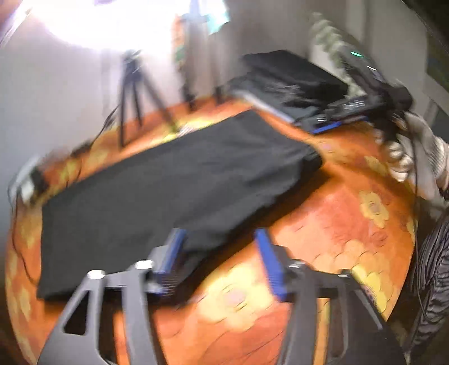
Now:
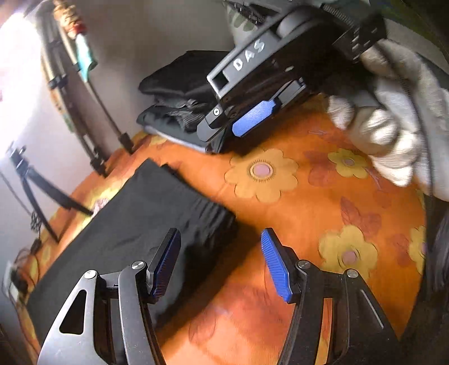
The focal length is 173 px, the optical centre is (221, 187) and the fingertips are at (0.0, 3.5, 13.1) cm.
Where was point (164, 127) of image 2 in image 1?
[261, 95]
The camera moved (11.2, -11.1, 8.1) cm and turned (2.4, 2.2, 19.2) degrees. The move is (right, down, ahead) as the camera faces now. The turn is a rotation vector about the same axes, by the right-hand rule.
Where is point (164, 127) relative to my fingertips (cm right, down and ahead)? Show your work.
Match in image 1: (261, 95)
Lens distortion: too large to triangulate
Depth by eye ≈ 29.3 cm
Right of the camera ≈ -10.5 cm
Down from the camera ≈ -10.9 cm
From the fingertips = (right, down, depth) - fingertips = (-10.5, -10.9, 29.3) - (0.0, 3.5, 13.1) = (-10.5, -14.4, 16.2) cm
Is that point where the fingertips would close? no
